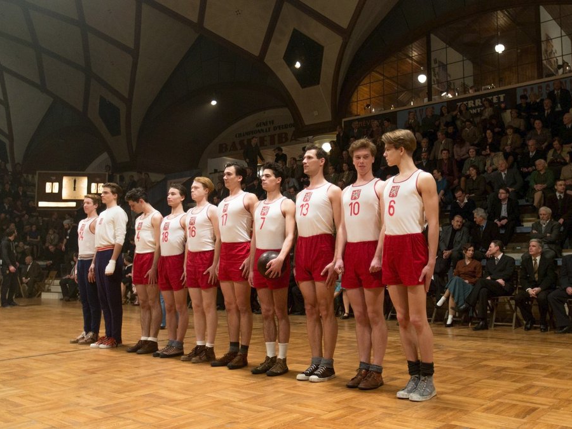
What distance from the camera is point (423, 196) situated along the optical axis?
12.5ft

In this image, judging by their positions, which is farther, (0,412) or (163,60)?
(163,60)

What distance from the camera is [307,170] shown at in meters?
4.58

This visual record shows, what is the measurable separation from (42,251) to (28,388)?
51.6 feet

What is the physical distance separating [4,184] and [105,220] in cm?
1858

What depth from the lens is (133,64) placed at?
20.3 metres

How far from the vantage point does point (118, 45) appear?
19777 mm

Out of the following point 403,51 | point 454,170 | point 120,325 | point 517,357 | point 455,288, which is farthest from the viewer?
point 403,51

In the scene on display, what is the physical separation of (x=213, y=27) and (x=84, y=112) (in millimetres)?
8872

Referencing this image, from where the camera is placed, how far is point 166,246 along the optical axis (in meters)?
5.93

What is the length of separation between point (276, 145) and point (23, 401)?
61.6 feet

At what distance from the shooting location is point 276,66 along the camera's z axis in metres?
17.5

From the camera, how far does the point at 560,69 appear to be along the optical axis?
13408 mm

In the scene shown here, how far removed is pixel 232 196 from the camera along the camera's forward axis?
533 cm

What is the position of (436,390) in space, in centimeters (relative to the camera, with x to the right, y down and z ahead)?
(110, 129, 399)

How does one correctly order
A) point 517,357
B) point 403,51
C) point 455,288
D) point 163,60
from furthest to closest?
point 163,60
point 403,51
point 455,288
point 517,357

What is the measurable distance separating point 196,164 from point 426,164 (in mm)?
14994

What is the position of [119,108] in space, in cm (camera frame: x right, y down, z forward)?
(-668, -423, 2216)

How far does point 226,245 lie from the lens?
5.21 metres

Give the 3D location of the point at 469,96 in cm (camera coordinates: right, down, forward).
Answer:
(483, -310, 1429)

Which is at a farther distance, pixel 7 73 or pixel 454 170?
pixel 7 73

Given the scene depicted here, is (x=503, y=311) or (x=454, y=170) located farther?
(x=454, y=170)

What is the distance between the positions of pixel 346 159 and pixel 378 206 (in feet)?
31.5
